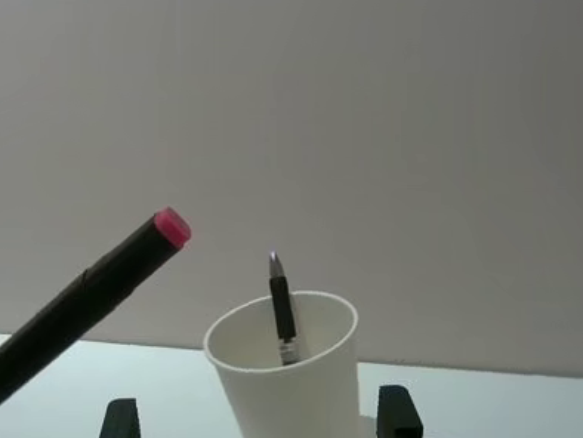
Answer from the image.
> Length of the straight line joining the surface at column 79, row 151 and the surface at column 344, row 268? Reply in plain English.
The direct distance between the surface at column 79, row 151 and the surface at column 344, row 268 works out to 0.262 m.
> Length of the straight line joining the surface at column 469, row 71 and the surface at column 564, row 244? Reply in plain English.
The direct distance between the surface at column 469, row 71 and the surface at column 564, row 244 works out to 0.129 m.
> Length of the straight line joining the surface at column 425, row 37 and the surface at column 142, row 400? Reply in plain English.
The direct distance between the surface at column 425, row 37 and the surface at column 142, row 400 works out to 0.364 m.
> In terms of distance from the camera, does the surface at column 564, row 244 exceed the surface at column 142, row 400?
no
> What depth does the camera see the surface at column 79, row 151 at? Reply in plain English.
In this image, the depth of the surface at column 79, row 151 is roughly 0.522 m.
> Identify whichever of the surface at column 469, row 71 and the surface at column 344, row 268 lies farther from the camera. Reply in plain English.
In this photo, of the surface at column 469, row 71 and the surface at column 344, row 268, the more distant one is the surface at column 344, row 268.
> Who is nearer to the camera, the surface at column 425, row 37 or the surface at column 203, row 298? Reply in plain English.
Of the surface at column 425, row 37 and the surface at column 203, row 298, the lower depth value goes to the surface at column 425, row 37.
